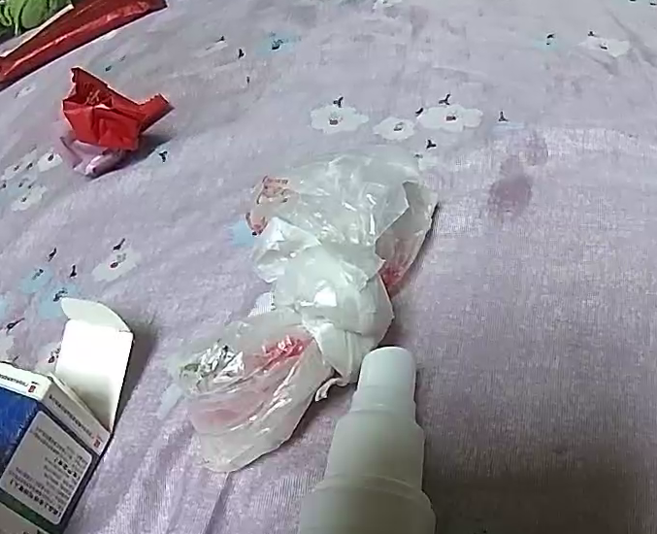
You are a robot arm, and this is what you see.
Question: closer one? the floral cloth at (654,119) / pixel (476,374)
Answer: pixel (476,374)

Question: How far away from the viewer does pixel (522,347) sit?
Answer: 159 millimetres

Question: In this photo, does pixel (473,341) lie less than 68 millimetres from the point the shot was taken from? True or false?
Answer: false

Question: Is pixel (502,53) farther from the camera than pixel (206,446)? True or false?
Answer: true

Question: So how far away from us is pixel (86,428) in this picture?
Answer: 161 millimetres

